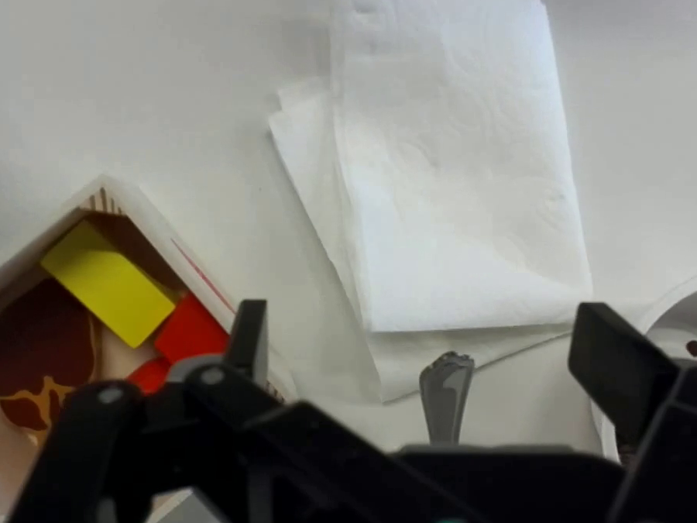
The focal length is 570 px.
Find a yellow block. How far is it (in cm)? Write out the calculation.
Position in the image: (91, 268)
Edge pixels: (60, 240), (156, 327)
Span in pixels = √((156 - 60)² + (327 - 240)²) = 130 px
Actual span ≈ 6.0 cm
Distance from the camera = focal length · actual span / span in pixels = 570 · 6.0 / 130 = 26.3 cm
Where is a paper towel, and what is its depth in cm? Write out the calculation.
Position in the image: (466, 247)
Edge pixels: (340, 166), (567, 146)
Span in pixels = √((567 - 340)² + (166 - 146)²) = 228 px
Actual span ≈ 12.7 cm
Distance from the camera = focal length · actual span / span in pixels = 570 · 12.7 / 228 = 31.8 cm
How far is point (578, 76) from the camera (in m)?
0.323
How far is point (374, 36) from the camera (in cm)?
29.0
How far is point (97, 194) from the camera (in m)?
0.238
